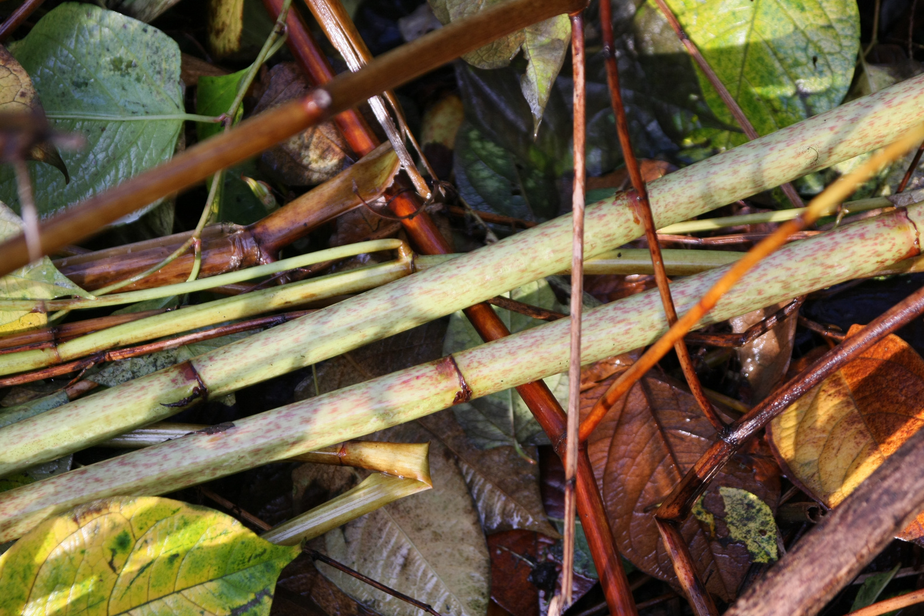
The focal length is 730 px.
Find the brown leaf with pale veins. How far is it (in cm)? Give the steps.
Position in the image: (659, 465)
Edge pixels: (600, 367), (736, 592)
Size in pixels = √((736 - 600)² + (592 - 367)²) = 263 px
Physical size ≈ 11.6 cm
Depth = focal length × physical size / size in pixels = 730 × 11.6 / 263 = 32.2 cm
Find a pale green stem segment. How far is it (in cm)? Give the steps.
Position in the image: (344, 508)
Edge pixels: (266, 539), (423, 482)
Size in pixels = √((423 - 266)² + (539 - 482)²) = 167 px
Physical size ≈ 6.7 cm
Depth = focal length × physical size / size in pixels = 730 × 6.7 / 167 = 29.3 cm
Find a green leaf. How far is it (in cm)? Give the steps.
Position in the image: (503, 404)
Edge pixels: (498, 446), (515, 289)
Size in pixels = √((515 - 498)² + (446 - 289)²) = 158 px
Physical size ≈ 7.1 cm
Depth = focal length × physical size / size in pixels = 730 × 7.1 / 158 = 32.8 cm
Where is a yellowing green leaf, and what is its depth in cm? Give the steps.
Position in the image: (750, 523)
Edge pixels: (724, 486), (771, 562)
Size in pixels = √((771 - 724)² + (562 - 486)²) = 89 px
Physical size ≈ 3.8 cm
Depth = focal length × physical size / size in pixels = 730 × 3.8 / 89 = 31.2 cm
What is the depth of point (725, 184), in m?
0.272
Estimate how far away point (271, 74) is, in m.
0.346
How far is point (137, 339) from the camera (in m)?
0.293
